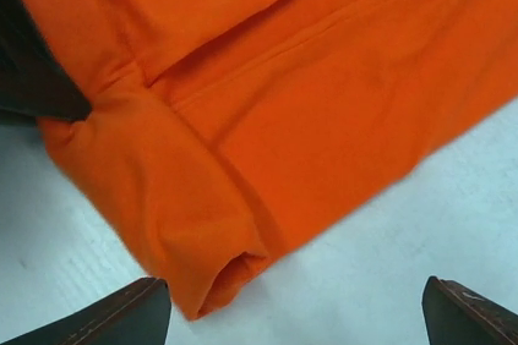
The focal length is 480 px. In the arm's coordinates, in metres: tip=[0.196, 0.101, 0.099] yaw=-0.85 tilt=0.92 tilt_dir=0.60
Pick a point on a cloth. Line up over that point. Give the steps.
Cloth: pixel (268, 74)
Spot straight below the gripper: (263, 268)
Gap right in the picture ≈ 0.003 m
Gap up in the picture ≈ 0.101 m
Picture right, in the arm's axes = (cos(yaw), sin(yaw)) = (cos(-0.85), sin(-0.85)) = (0.660, -0.751)
Picture up, in the arm's axes = (-sin(yaw), cos(yaw)) = (0.751, 0.660)
Move = gap right × picture right + gap up × picture up = 0.003 × (0.660, -0.751) + 0.101 × (0.751, 0.660) = (0.078, 0.064) m
Goal = tip + move = (0.196, 0.101) + (0.078, 0.064) = (0.274, 0.165) m
Distance to move = √(0.078² + 0.064²) = 0.101 m
Lined up before moving (within 0.02 m)? 0.101 ≥ 0.02, so no
